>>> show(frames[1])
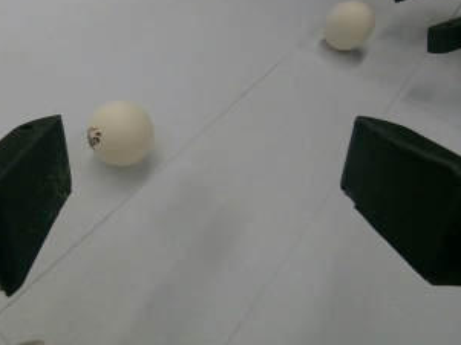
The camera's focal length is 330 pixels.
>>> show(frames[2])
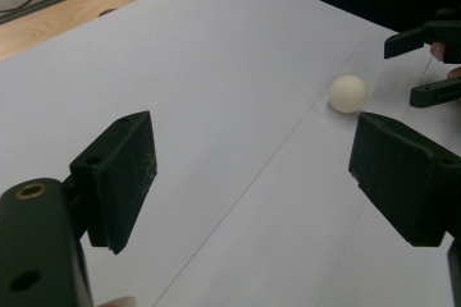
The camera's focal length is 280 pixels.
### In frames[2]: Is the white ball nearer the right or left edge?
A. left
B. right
B.

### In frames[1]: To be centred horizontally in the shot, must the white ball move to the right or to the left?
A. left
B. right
B.

